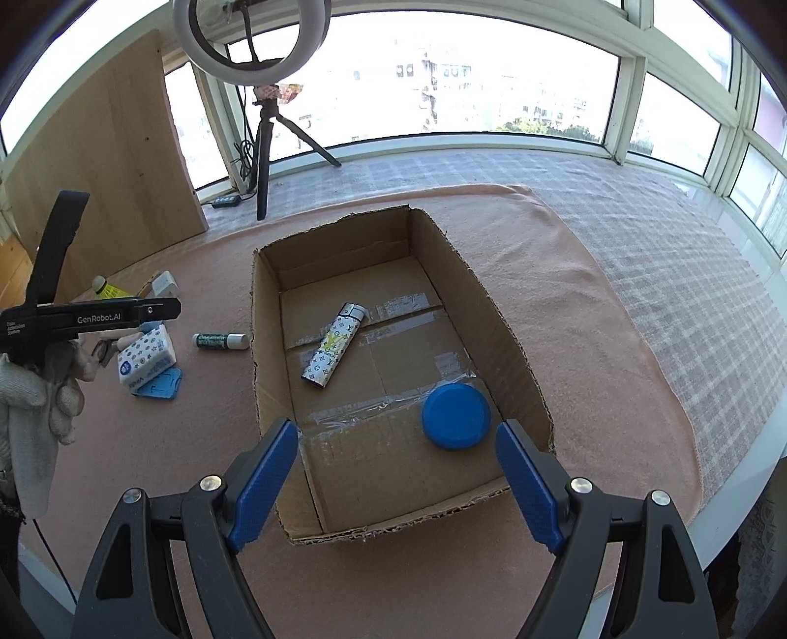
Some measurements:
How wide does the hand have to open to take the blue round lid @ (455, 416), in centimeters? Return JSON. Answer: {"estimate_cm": 4.9}
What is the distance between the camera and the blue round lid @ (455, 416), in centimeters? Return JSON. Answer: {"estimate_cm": 20.2}
